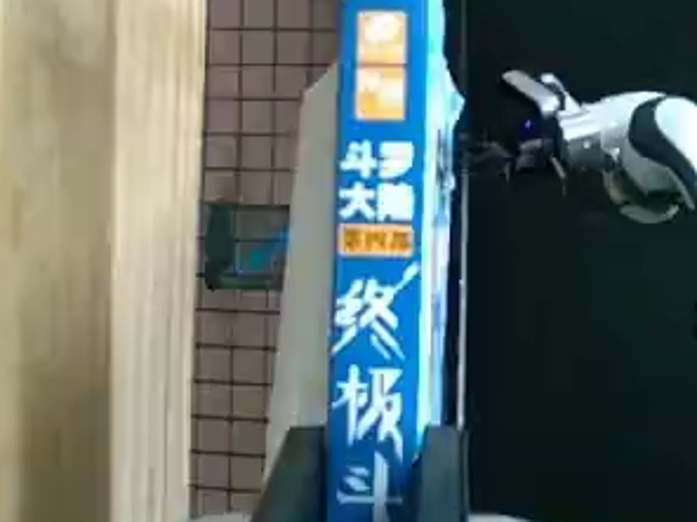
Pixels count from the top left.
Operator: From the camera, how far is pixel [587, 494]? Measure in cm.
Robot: 138.0 centimetres.
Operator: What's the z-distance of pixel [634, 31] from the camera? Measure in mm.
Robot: 1322 millimetres.
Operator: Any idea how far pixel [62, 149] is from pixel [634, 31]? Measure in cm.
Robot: 124.6 centimetres.
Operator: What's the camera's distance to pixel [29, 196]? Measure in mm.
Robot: 211 millimetres.
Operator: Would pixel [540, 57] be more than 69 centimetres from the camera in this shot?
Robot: Yes.
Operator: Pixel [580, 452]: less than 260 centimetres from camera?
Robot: Yes.
